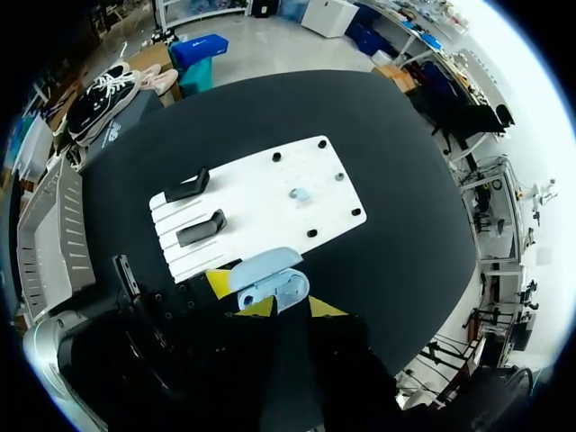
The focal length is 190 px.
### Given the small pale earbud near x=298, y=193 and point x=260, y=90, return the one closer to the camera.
The small pale earbud near x=298, y=193 is nearer.

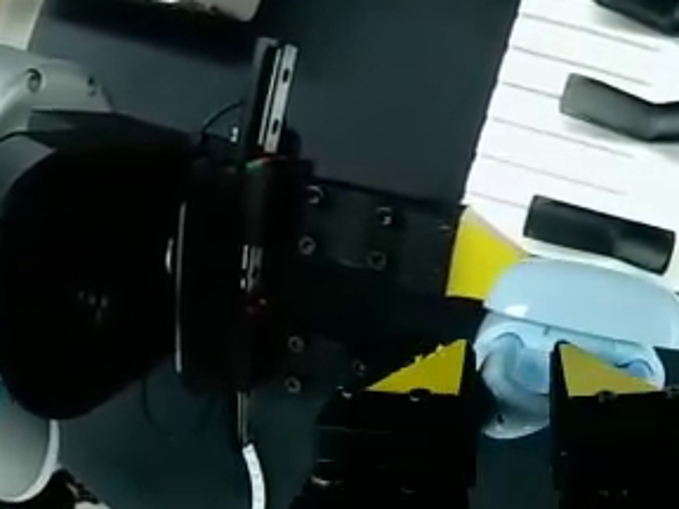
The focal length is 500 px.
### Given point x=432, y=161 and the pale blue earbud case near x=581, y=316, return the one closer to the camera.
The pale blue earbud case near x=581, y=316 is nearer.

